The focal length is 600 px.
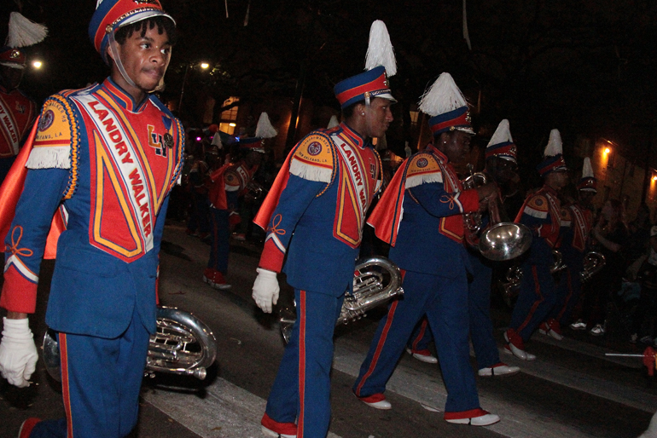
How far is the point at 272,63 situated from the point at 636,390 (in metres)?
27.7

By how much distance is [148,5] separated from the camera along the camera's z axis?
8.59 feet

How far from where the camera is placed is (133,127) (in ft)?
8.48

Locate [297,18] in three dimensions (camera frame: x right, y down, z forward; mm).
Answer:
(-1386, -8922, 26674)

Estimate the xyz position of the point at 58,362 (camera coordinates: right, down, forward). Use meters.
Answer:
(-1.12, 0.60, 2.47)

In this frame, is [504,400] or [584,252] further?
[584,252]

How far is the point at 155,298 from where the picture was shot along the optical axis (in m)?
2.64

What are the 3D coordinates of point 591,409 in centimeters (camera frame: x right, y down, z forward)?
(256, 186, 592)

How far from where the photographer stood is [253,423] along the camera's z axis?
422 cm

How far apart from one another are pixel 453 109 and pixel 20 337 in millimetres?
4075

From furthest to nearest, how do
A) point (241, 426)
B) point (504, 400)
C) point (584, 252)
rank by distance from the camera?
point (584, 252) > point (504, 400) > point (241, 426)

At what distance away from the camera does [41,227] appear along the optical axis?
2.33 meters

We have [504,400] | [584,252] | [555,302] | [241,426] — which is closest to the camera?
[241,426]

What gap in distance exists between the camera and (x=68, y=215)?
2504 millimetres

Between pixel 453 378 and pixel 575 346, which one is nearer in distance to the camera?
pixel 453 378

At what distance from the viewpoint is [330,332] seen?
3.64 m

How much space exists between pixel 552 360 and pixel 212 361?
5980mm

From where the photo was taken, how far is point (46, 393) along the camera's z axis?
4.23 metres

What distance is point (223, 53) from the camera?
29.4m

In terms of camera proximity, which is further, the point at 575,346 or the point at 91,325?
the point at 575,346

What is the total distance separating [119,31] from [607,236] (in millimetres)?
10780

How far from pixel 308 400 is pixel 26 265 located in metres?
1.81

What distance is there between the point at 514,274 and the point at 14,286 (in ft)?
26.9
